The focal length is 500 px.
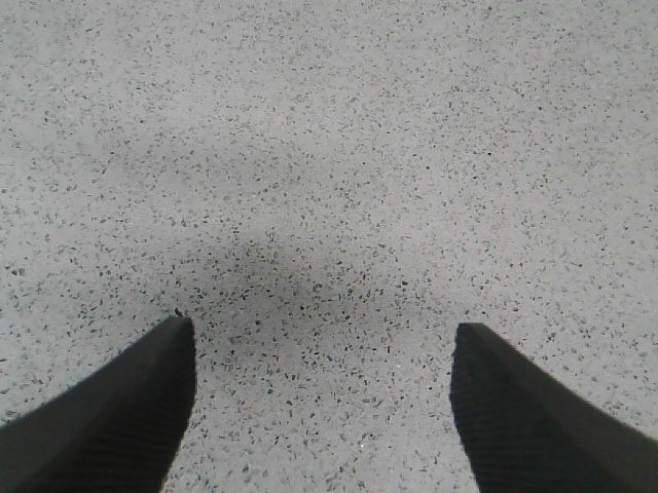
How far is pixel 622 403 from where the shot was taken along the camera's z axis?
25.8 cm

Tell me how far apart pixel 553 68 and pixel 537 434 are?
32.7cm

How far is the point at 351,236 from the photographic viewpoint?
0.282 meters

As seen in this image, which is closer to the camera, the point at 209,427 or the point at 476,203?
the point at 209,427

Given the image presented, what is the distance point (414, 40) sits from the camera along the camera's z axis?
342 millimetres

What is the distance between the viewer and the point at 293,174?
29.4cm

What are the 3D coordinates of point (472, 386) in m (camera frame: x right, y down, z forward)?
(0.029, 0.030, 0.099)

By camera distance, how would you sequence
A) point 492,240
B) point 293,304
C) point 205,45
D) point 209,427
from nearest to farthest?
point 209,427 < point 293,304 < point 492,240 < point 205,45

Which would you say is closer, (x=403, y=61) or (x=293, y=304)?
(x=293, y=304)

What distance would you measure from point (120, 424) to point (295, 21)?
315 millimetres

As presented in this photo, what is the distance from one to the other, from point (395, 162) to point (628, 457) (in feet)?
0.813

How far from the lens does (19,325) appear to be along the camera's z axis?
249 mm

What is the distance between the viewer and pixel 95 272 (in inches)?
10.32

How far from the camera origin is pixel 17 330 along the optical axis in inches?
9.77

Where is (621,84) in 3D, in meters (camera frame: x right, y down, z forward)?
(0.198, -0.101, 0.342)

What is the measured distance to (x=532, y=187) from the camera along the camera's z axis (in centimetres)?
30.4

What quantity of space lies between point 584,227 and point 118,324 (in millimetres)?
261

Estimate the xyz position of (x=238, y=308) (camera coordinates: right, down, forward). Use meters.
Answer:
(-0.045, 0.038, 0.260)

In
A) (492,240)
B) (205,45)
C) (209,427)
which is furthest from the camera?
(205,45)

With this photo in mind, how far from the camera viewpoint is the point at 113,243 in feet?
0.883

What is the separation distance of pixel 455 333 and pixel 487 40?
0.975 feet

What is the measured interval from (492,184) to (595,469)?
0.256m

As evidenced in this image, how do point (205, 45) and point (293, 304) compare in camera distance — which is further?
point (205, 45)
